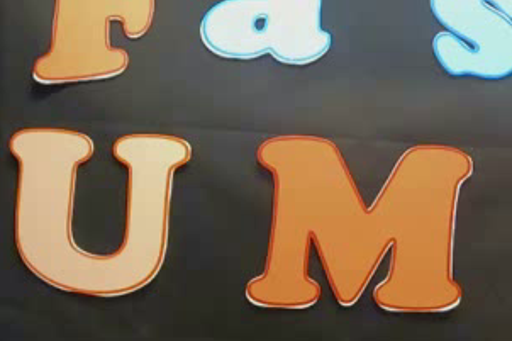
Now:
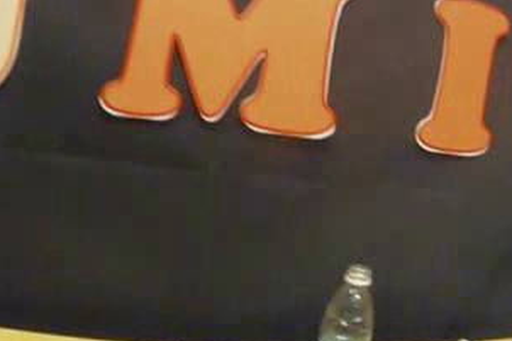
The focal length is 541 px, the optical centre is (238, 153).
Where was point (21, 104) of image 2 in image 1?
[170, 292]
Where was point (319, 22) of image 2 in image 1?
[440, 206]
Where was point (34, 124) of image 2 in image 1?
[184, 309]
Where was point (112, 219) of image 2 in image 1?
out of view
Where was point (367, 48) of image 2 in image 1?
[484, 220]
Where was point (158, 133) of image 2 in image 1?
[301, 318]
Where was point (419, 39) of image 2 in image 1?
out of view
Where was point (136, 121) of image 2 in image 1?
[280, 310]
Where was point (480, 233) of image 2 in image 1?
out of view
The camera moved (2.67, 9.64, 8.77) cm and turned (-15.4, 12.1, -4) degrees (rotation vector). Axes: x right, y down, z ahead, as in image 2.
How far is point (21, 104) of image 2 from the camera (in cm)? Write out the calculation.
Match in image 1: (170, 292)
Lens distortion: too large to triangulate
Depth ≈ 77.6 cm
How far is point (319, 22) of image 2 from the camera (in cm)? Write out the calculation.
Match in image 1: (440, 206)
Lens distortion: too large to triangulate
Depth ≈ 79.7 cm
